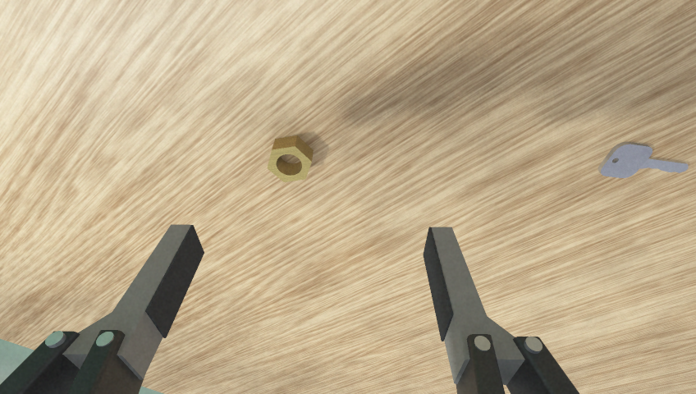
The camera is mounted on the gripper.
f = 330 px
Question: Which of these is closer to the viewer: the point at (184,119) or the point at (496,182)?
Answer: The point at (184,119) sits closer.

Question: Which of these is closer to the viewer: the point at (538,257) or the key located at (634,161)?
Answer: The key located at (634,161) sits closer.

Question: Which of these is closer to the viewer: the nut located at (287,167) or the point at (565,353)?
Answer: The nut located at (287,167) sits closer.

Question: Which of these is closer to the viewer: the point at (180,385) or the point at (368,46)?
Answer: The point at (368,46) sits closer.

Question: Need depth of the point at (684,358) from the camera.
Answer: Maybe 42.2 cm.

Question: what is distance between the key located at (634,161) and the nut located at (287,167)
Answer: Close to 23.3 cm.

